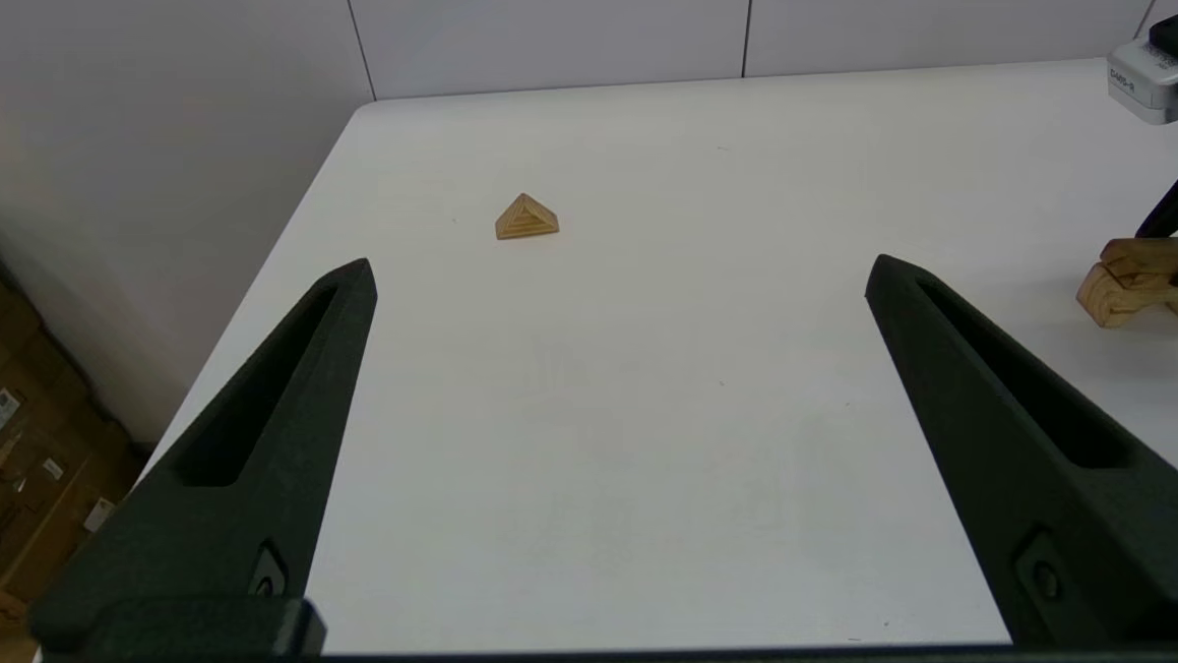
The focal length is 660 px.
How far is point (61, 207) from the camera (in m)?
0.838
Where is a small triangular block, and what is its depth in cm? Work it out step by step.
Pixel: (525, 219)
Edge pixels: (498, 218), (550, 211)
Size in pixels = √((550 - 498)² + (218 - 211)²) = 52 px
Real size ≈ 4.0 cm
Depth = focal length × real size / size in pixels = 660 × 4.0 / 52 = 50.8 cm
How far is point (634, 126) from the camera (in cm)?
63.2
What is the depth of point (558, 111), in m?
0.669
